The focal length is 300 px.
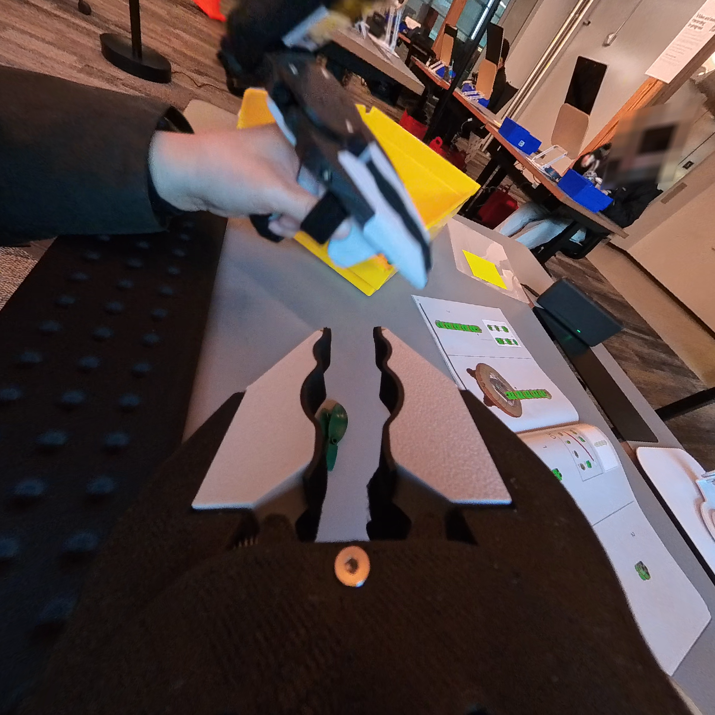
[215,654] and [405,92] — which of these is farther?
[405,92]

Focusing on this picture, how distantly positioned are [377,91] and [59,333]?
5.737 feet

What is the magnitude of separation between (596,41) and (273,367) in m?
7.884

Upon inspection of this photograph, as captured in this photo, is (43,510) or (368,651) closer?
(368,651)

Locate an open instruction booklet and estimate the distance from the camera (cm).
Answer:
(495, 367), 36.8 cm

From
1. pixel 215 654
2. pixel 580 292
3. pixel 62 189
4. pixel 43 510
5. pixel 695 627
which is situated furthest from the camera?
pixel 580 292

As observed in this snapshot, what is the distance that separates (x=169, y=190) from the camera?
20.8cm

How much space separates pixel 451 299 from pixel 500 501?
1.299 feet

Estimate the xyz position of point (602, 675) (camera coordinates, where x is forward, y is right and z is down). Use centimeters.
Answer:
(4.0, 3.2, 4.2)

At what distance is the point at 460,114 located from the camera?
282.7cm

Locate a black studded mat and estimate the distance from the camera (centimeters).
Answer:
(97, 348), 16.8 centimeters

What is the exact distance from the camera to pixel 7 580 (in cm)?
10.8

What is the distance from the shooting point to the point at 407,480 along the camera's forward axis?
6.9 cm

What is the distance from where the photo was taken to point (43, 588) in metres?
0.111

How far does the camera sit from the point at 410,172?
0.492 meters

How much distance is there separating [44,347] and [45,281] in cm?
5.1

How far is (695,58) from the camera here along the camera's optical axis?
86.35 inches

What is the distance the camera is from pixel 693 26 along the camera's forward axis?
219.7 centimetres

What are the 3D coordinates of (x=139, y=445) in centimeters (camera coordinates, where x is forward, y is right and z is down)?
(14.9, -10.8, 4.4)
